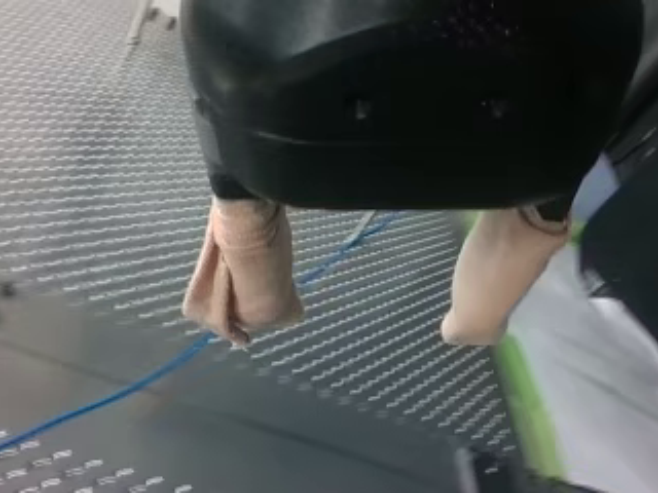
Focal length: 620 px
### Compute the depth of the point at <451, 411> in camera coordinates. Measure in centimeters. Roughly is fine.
Maybe 62 cm.

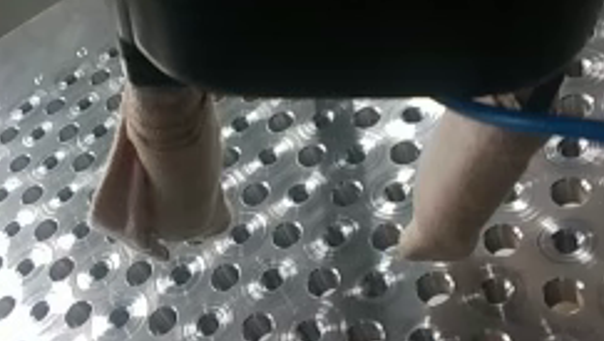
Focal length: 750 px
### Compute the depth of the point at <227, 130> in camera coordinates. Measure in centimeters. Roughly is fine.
Maybe 24 cm.

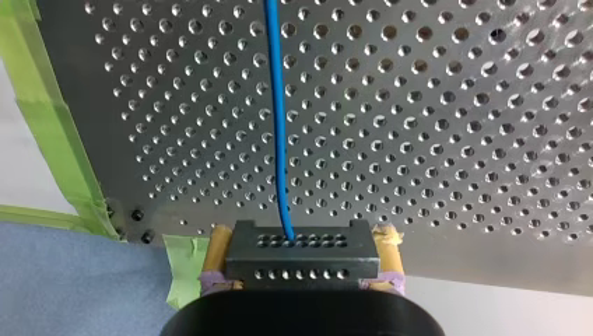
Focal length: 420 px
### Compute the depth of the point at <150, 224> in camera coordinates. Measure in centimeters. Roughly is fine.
Maybe 39 cm.

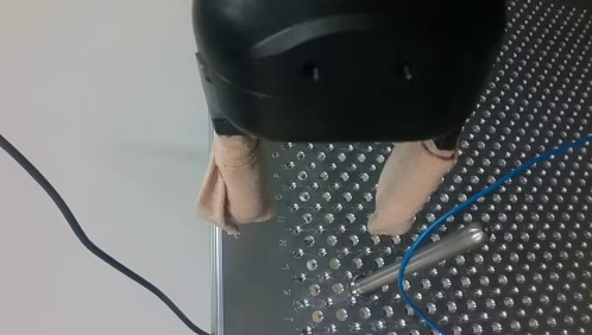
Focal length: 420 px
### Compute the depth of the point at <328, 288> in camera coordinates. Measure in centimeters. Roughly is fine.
Maybe 34 cm.

